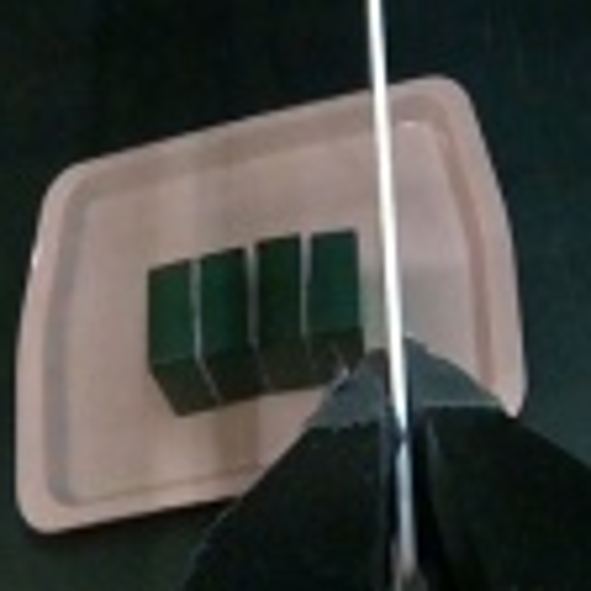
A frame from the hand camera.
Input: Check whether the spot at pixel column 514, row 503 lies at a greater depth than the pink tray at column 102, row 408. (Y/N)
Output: N
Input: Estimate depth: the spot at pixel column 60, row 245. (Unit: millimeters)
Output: 421 mm
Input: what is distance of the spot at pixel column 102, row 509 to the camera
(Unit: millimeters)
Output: 353 mm
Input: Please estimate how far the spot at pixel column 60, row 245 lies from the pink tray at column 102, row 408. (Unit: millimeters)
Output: 75 mm
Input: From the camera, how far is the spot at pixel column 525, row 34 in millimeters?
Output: 430 mm
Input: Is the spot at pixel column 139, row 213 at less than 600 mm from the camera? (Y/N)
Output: Y
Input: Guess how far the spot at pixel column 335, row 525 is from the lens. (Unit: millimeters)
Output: 90 mm
